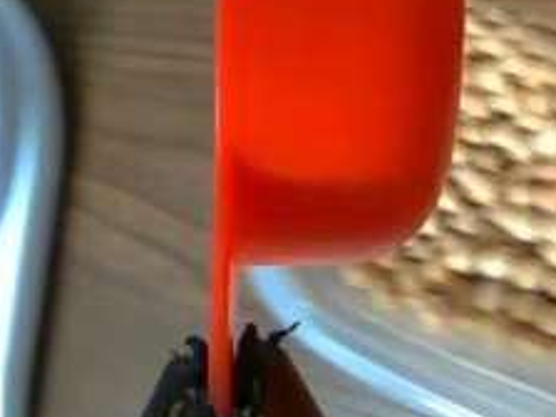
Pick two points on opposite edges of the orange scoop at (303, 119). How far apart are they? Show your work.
Real size ≈ 2.8 cm
Edge pixels: (217, 117), (453, 123)
Apparent size = √((453 − 217)² + (123 − 117)²) = 236 px
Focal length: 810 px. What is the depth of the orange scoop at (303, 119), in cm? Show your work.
Distance from the camera = focal length × real size ÷ apparent size = 810 × 2.8 ÷ 236 = 9.6 cm
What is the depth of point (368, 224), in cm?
9.5
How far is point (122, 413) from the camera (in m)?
0.297
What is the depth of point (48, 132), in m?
0.311
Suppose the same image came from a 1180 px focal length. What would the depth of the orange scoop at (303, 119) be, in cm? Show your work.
Distance from the camera = focal length × real size ÷ apparent size = 1180 × 2.8 ÷ 236 = 14.0 cm
